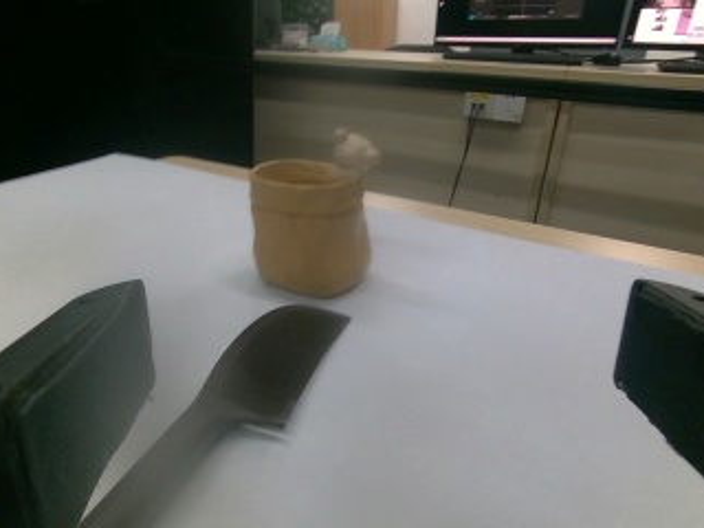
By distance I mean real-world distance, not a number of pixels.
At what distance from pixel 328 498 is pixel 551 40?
1.78m

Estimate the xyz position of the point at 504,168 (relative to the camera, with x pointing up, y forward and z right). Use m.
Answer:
(0.298, 1.495, 0.474)

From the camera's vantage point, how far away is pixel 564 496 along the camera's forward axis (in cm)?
19.2

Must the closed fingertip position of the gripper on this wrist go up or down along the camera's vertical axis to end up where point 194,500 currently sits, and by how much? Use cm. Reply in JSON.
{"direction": "down", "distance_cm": 8.7}

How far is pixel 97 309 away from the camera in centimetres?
7.5

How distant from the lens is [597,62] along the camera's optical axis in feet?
4.79

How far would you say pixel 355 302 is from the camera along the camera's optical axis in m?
0.32

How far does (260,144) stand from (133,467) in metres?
1.78

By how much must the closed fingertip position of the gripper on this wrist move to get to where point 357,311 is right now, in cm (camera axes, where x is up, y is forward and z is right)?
(-2.4, 20.0, -0.3)

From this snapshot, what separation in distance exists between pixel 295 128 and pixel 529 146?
0.82 meters

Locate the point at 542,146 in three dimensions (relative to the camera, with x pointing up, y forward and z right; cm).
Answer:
(34.8, 142.2, 56.1)

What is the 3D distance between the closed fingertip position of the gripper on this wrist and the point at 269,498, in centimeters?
12.1

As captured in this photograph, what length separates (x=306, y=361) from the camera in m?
0.26

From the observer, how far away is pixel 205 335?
0.929ft

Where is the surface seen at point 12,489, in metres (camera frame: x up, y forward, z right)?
(-0.026, 0.054, -0.039)

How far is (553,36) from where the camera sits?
1.60m

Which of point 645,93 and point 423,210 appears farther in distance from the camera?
point 645,93

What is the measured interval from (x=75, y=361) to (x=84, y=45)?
162.9cm

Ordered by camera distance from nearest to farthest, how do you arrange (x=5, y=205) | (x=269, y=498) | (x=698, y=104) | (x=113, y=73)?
(x=269, y=498), (x=5, y=205), (x=698, y=104), (x=113, y=73)

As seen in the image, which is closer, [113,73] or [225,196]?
[225,196]

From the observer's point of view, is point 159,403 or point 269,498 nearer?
point 269,498

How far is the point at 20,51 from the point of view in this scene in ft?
3.99

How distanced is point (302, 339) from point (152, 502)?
4.61 inches

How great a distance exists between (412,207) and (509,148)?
1038 mm

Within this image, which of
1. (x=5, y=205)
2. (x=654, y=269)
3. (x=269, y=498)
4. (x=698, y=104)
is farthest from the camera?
(x=698, y=104)

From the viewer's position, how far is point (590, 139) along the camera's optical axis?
136.3 centimetres

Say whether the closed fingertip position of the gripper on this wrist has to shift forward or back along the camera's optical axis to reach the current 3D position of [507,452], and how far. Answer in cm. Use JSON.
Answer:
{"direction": "forward", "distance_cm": 9.9}
